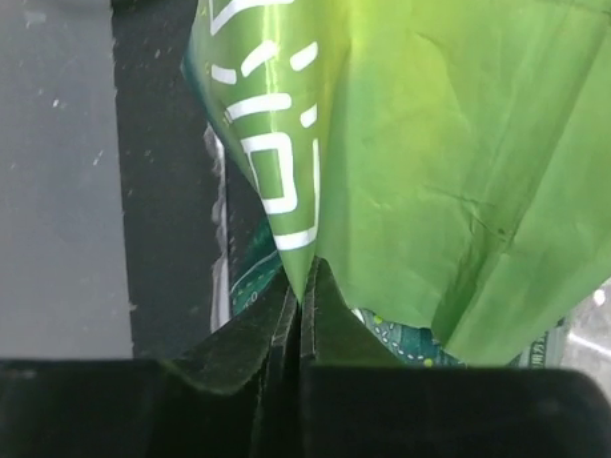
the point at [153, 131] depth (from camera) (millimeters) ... 273
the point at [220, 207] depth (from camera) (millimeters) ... 276
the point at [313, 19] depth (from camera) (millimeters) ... 111
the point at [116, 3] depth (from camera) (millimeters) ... 264
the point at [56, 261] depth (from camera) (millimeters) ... 290
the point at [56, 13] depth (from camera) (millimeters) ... 267
